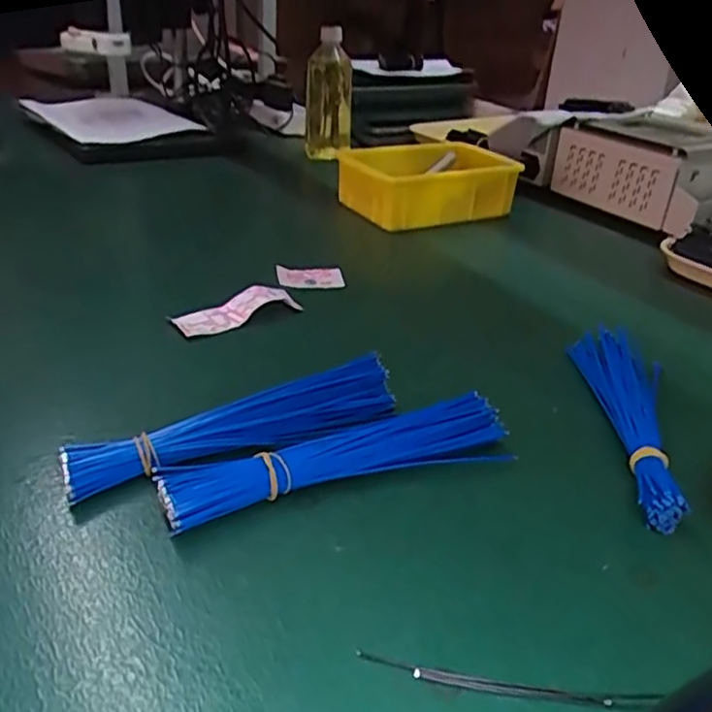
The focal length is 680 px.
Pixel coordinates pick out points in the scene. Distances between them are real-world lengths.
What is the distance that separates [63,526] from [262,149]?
0.85 m

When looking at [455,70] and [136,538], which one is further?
[455,70]

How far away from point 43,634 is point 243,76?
109.9 centimetres

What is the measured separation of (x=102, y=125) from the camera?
3.620ft

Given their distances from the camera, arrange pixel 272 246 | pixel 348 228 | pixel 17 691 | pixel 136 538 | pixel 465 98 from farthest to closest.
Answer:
pixel 465 98 > pixel 272 246 > pixel 348 228 > pixel 136 538 > pixel 17 691

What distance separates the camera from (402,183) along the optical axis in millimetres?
754

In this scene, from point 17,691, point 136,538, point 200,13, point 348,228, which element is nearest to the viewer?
point 17,691

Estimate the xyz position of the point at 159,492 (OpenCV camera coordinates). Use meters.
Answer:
(-0.103, 0.071, 0.357)

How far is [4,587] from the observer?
0.31 meters

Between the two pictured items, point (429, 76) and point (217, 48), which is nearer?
point (217, 48)

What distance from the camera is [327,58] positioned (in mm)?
962

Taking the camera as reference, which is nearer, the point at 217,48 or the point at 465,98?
the point at 217,48

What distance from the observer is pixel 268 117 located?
1168mm

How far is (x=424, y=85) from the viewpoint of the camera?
1.45m

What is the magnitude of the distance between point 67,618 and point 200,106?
1.02 m

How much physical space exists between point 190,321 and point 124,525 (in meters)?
0.23

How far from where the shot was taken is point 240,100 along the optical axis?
1158mm

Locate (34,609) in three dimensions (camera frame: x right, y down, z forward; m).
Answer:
(-0.141, 0.111, 0.299)

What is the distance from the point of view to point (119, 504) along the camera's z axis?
0.36m

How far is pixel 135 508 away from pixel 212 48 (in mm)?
919

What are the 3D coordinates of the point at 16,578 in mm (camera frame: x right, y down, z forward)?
(-156, 102, 313)

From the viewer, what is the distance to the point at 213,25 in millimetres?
1038

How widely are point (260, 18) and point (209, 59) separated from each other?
226mm
